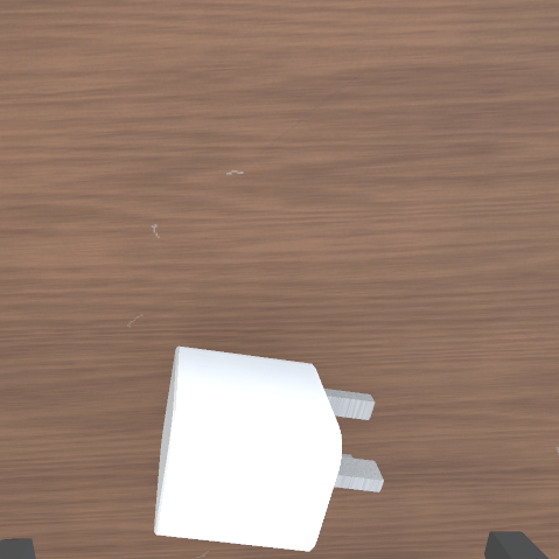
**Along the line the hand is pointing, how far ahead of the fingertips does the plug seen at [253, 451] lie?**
2.3 cm

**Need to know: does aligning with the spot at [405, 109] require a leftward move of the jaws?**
no

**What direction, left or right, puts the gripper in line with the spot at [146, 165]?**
left

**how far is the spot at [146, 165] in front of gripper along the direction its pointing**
6.7 cm

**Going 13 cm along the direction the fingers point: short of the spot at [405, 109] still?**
no

